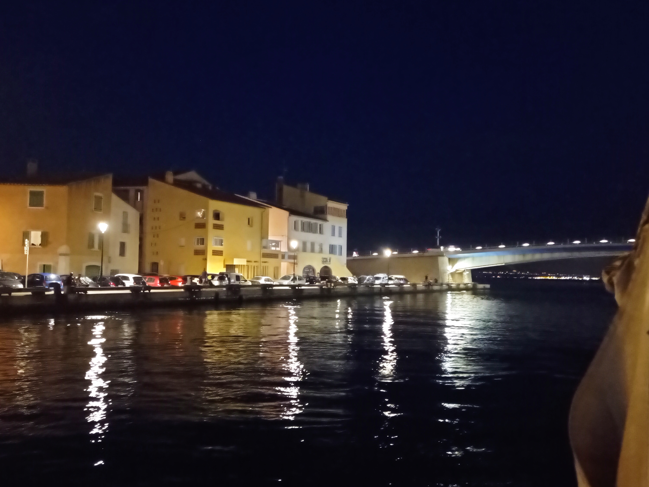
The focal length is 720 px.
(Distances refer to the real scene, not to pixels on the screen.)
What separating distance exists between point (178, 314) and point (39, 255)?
15610 mm

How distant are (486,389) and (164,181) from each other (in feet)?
161

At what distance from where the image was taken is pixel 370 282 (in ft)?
236

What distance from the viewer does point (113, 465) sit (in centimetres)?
930

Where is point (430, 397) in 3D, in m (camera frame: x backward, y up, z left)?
(-14.74, -3.14, -2.17)

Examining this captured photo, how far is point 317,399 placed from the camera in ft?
45.9

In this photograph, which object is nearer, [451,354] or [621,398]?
[621,398]

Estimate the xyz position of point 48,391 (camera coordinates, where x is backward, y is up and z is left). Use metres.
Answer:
(-13.73, -2.85, 5.30)

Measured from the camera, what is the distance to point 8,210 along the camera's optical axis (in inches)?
1785

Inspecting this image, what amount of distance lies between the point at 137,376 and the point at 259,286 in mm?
33160

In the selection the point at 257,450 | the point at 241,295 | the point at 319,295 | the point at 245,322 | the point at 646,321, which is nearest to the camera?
the point at 646,321

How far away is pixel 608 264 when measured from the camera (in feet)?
16.0

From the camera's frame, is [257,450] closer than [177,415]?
Yes

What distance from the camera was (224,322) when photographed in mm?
30749

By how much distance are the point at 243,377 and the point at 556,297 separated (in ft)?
209

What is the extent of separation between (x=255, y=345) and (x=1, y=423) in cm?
1124

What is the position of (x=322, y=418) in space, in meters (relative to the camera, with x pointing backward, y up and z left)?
(-12.33, -3.00, 0.04)

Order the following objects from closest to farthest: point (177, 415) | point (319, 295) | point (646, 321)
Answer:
point (646, 321)
point (177, 415)
point (319, 295)

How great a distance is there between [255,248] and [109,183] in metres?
18.7

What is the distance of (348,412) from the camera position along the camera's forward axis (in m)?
12.9

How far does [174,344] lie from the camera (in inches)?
858

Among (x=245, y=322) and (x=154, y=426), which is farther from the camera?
(x=245, y=322)

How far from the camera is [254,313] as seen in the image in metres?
37.3
